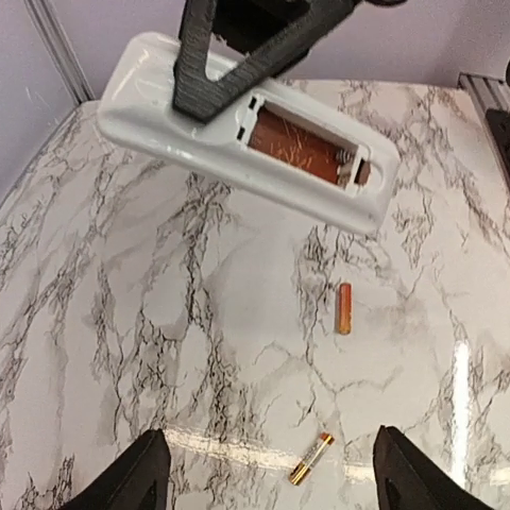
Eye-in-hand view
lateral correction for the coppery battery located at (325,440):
right
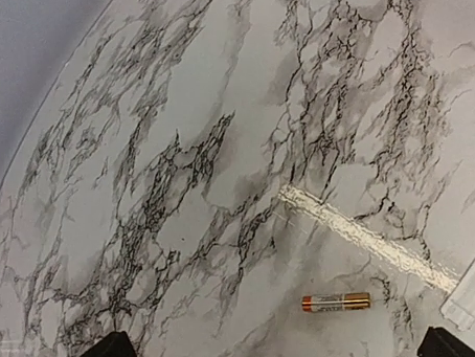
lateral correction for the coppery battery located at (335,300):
right
